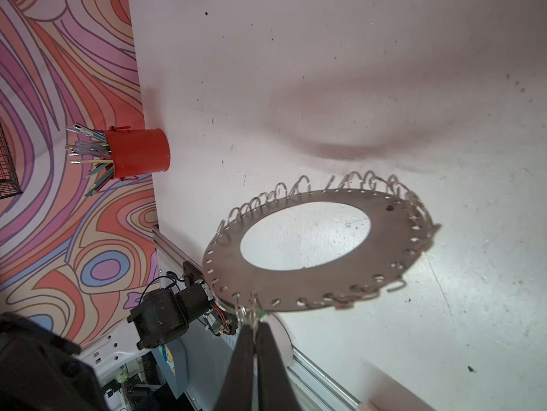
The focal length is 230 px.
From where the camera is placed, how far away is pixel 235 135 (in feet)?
1.10

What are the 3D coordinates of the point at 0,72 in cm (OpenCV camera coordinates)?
(-52.5, -23.9, 38.9)

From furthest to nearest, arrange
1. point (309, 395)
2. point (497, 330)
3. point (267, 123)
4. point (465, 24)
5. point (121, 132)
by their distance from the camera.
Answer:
point (121, 132), point (309, 395), point (267, 123), point (497, 330), point (465, 24)

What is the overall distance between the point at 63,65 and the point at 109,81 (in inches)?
3.43

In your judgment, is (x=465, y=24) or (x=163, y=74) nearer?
(x=465, y=24)

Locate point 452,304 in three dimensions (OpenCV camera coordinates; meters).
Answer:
(0.145, 0.076, 0.204)

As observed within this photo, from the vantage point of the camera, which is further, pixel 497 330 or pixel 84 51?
pixel 84 51

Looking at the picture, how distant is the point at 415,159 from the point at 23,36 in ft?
2.29

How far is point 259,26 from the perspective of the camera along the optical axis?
268mm

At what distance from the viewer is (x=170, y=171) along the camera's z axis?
20.01 inches

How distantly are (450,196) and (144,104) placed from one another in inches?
23.80

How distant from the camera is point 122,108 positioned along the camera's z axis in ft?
1.81

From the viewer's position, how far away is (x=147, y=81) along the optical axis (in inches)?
19.40

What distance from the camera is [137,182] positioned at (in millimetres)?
614

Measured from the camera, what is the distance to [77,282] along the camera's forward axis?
558 mm

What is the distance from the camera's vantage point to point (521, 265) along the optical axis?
6.79 inches

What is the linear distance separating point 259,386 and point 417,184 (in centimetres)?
19.1
